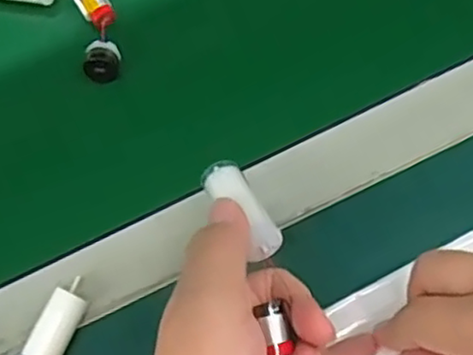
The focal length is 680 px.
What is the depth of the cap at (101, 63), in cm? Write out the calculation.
Endpoints: (82, 65), (120, 65)
Physical size ≈ 2.3 cm
Apparent size = 120 - 82 = 38 px
Distance = focal length × physical size / apparent size = 680 × 2.3 / 38 = 41.2 cm
